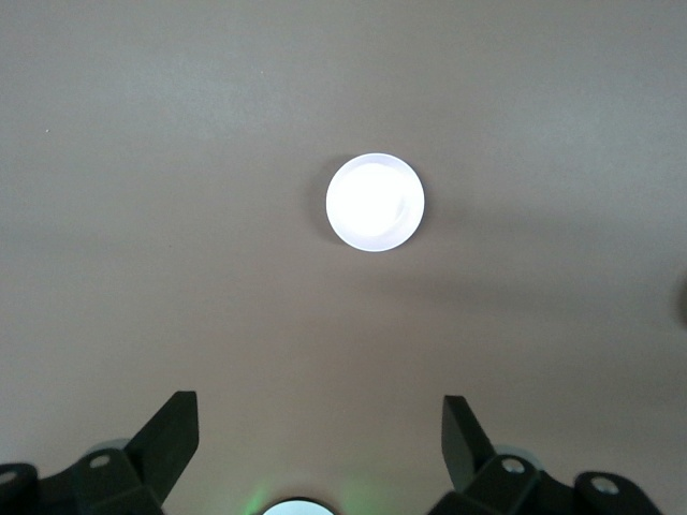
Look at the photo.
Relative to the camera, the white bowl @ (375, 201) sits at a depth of 54.3 cm.
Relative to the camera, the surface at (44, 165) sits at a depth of 54.1 cm.
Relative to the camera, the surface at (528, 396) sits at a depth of 61.7 cm.
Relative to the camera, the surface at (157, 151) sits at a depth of 53.7 cm.
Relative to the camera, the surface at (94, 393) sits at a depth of 62.0 cm.
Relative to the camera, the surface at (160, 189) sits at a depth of 54.8 cm.
